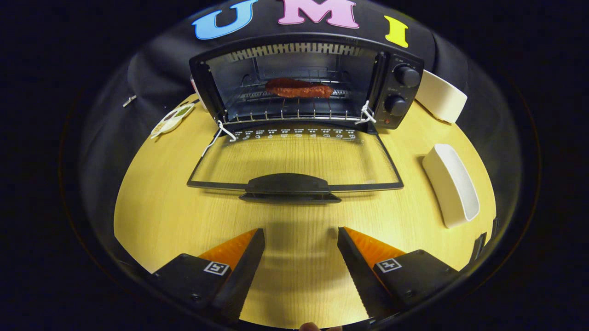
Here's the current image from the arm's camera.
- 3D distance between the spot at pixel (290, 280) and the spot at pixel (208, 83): 33.6 cm.
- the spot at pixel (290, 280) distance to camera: 13.2 cm.
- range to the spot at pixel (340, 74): 29.5 cm.
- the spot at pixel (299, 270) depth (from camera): 14.0 cm.
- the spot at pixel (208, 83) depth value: 16.5 cm.
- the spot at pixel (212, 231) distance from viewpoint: 17.1 cm.
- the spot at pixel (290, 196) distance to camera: 16.9 cm.
